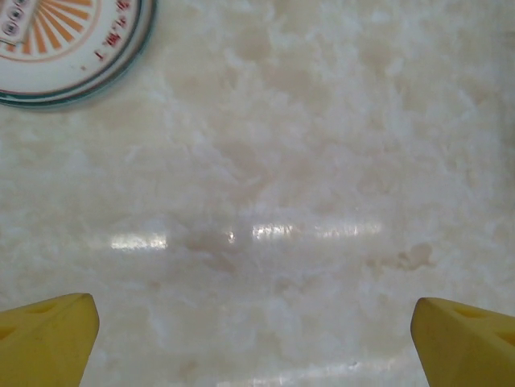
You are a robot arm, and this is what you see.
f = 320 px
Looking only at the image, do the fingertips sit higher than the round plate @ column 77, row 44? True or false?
False.
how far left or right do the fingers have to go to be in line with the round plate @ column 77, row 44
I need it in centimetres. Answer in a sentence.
The lateral move that lines the hand up with the round plate @ column 77, row 44 is 15.0 cm to the left.
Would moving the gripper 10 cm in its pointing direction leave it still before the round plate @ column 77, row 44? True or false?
true
